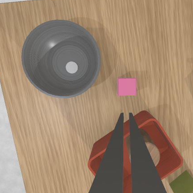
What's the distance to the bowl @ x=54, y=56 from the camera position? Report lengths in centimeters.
approx. 25cm
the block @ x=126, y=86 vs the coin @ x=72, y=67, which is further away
the coin
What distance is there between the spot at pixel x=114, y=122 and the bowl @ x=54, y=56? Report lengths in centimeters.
approx. 15cm
